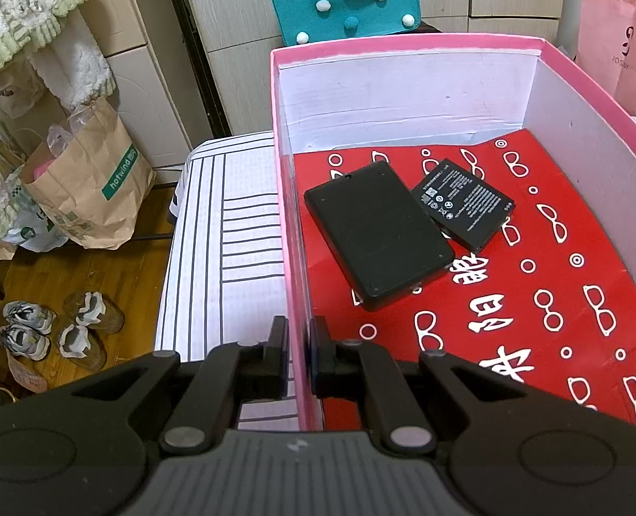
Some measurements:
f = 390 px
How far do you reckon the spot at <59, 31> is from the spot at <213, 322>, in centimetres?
Around 87 cm.
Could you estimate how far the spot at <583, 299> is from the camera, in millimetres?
Somewhere near 196 mm.
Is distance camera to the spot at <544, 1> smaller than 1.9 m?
yes
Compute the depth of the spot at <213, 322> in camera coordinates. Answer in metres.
About 0.24 m.
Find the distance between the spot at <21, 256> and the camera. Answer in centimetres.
About 116 cm.
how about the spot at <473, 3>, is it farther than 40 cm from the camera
yes
